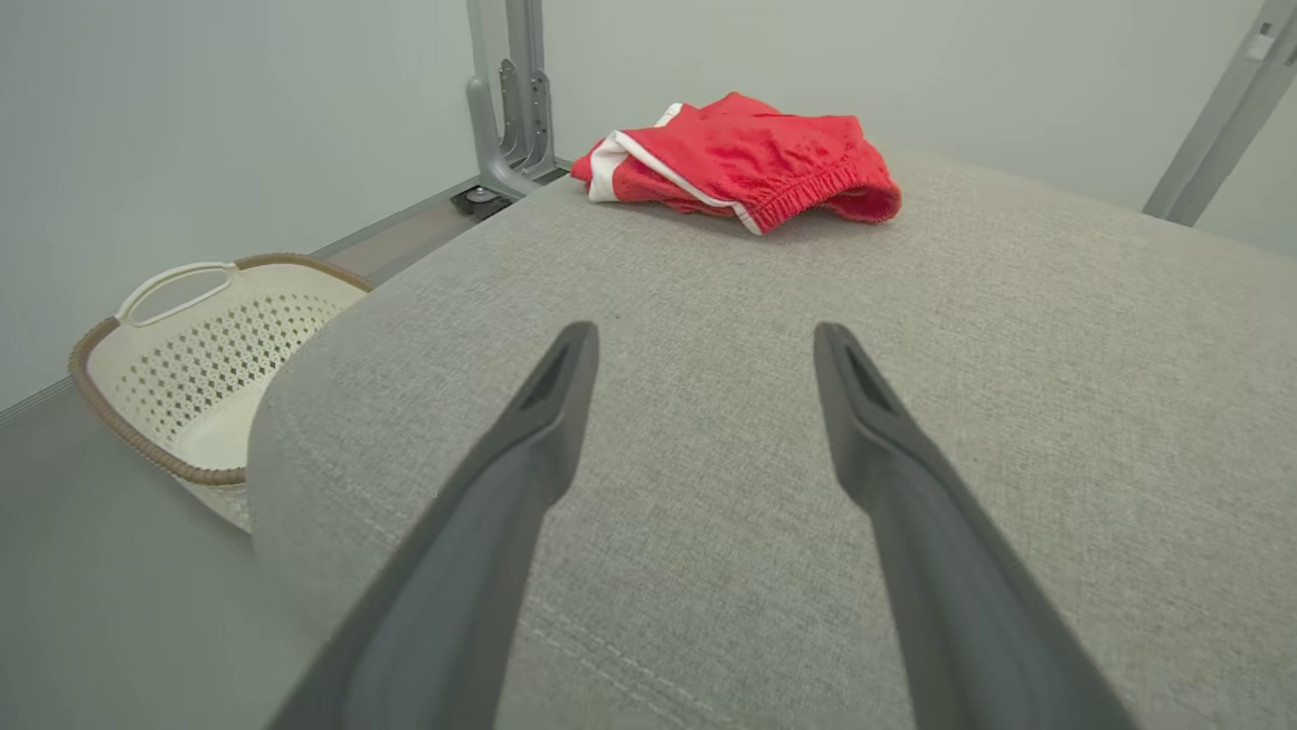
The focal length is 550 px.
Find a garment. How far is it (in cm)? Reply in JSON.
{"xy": [729, 158], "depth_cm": 33.5}
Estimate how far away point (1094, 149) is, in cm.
68.9
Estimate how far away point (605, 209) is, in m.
0.358
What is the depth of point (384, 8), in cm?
70.7
